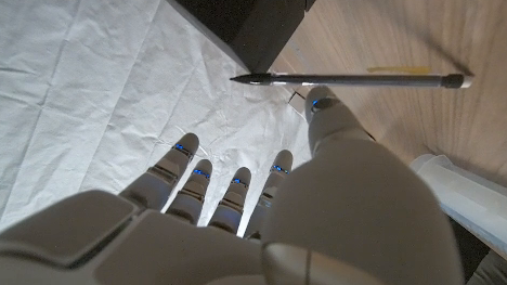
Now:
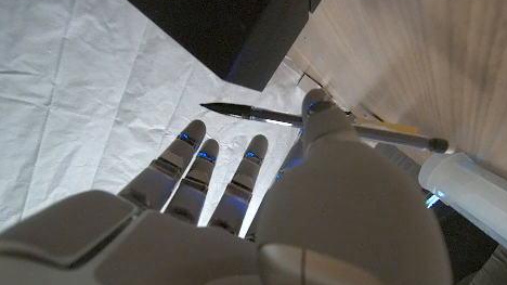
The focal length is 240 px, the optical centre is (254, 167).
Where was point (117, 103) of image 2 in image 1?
[112, 108]
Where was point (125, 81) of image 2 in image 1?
[121, 87]
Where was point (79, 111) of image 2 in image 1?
[73, 113]
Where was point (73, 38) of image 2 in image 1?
[73, 41]
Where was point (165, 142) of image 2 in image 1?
[157, 151]
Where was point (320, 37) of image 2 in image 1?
[312, 46]
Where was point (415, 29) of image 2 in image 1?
[398, 21]
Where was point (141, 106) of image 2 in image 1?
[135, 113]
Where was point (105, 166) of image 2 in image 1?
[94, 171]
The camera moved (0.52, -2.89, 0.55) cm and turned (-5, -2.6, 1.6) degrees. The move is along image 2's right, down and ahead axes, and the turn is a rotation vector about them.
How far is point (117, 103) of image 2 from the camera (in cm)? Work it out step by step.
In image 1: (112, 108)
Lens distortion: small, but non-square pixels can throw off triangulation
Depth ≈ 51.5 cm
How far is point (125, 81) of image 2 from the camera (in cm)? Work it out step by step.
In image 1: (121, 87)
Lens distortion: small, but non-square pixels can throw off triangulation
Depth ≈ 49.7 cm
